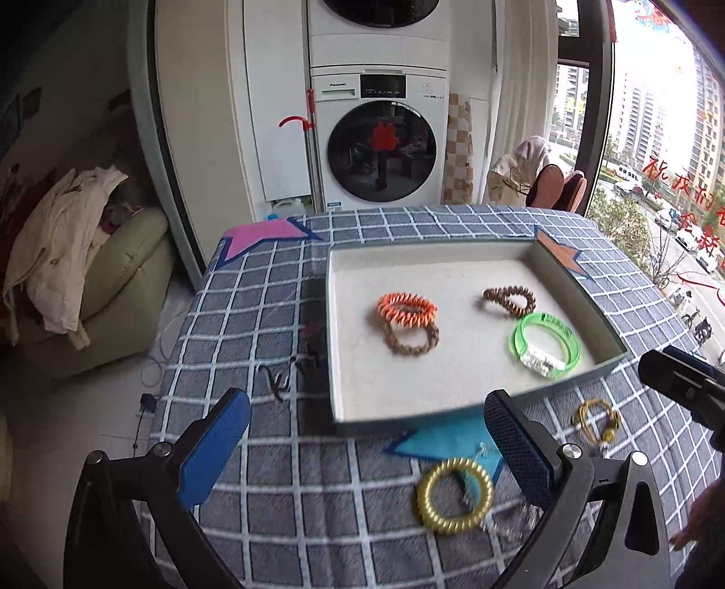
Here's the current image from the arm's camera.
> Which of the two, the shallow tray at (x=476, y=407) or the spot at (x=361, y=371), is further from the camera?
Between the shallow tray at (x=476, y=407) and the spot at (x=361, y=371), the more distant from the lens is the spot at (x=361, y=371).
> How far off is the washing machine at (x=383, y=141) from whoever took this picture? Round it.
From the lens, the washing machine at (x=383, y=141) is about 1.06 m away.
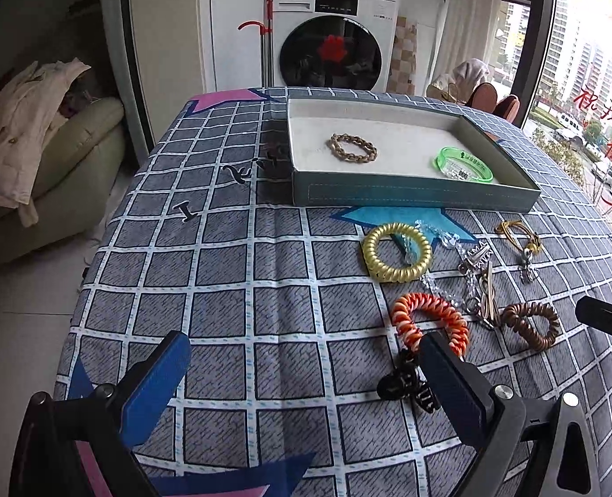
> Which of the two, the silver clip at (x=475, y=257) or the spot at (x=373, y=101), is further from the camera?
Between the silver clip at (x=475, y=257) and the spot at (x=373, y=101), the more distant from the lens is the spot at (x=373, y=101).
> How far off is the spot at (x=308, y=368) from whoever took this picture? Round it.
From the lens, the spot at (x=308, y=368) is about 0.14 m away.
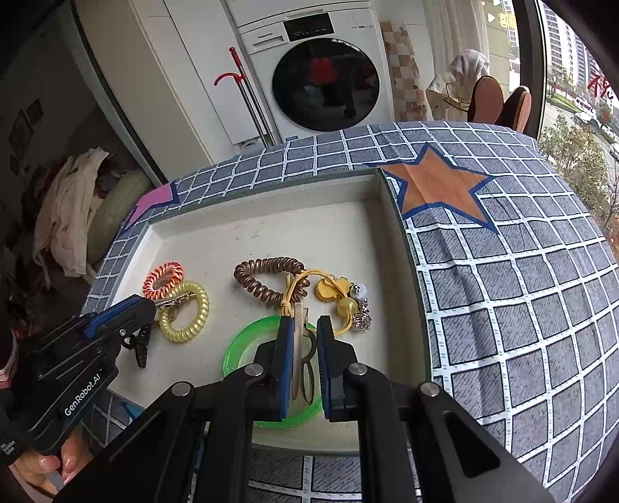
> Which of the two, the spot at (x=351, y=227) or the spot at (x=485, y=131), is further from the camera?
Between the spot at (x=351, y=227) and the spot at (x=485, y=131), the more distant from the lens is the spot at (x=485, y=131).
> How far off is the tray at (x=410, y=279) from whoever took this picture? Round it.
From the lens, the tray at (x=410, y=279) is about 0.13 m away.
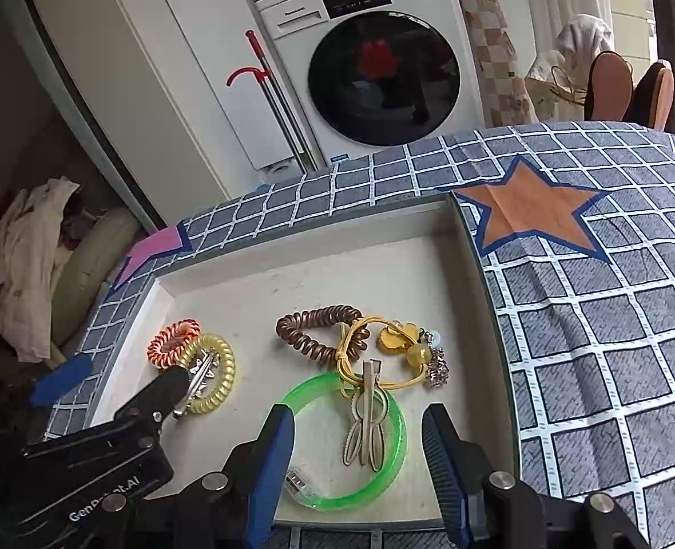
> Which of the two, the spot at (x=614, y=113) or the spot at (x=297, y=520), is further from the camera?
Between the spot at (x=614, y=113) and the spot at (x=297, y=520), the more distant from the lens is the spot at (x=614, y=113).
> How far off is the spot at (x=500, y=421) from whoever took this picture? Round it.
From the lens, the spot at (x=500, y=421) is about 0.14 m away.
